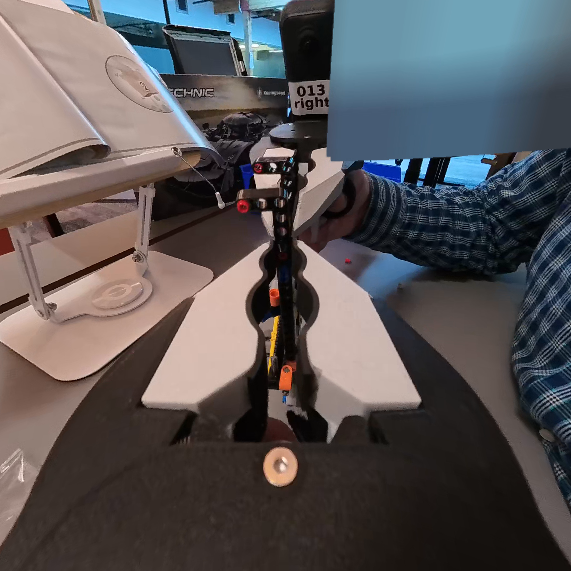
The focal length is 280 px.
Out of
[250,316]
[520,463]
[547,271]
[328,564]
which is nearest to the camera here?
[328,564]

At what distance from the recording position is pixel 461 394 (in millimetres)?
67

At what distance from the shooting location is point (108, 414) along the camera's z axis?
62mm

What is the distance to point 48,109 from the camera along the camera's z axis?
231mm

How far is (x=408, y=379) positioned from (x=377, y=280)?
0.376 metres

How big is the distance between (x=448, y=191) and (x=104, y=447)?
0.451 metres

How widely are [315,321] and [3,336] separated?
1.318ft

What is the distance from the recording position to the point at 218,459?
0.169ft

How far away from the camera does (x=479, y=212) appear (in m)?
0.376

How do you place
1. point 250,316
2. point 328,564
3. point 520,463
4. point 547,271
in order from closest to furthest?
1. point 328,564
2. point 250,316
3. point 520,463
4. point 547,271

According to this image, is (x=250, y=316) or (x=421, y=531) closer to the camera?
(x=421, y=531)

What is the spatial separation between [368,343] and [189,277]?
0.378m

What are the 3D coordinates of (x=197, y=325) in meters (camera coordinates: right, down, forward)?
(-0.027, 0.012, 0.084)

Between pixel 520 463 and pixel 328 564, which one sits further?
pixel 520 463

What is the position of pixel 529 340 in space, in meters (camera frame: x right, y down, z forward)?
(0.237, 0.052, 0.278)

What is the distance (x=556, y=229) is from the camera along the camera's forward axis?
27.9cm

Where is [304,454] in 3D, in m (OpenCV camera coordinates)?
(0.003, 0.030, 0.052)

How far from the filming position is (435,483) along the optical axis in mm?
49

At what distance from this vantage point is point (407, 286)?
417 mm

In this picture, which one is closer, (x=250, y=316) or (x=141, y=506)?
(x=141, y=506)

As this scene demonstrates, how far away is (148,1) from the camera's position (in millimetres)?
4724

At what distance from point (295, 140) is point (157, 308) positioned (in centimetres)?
26.6

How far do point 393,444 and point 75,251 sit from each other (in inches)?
22.79
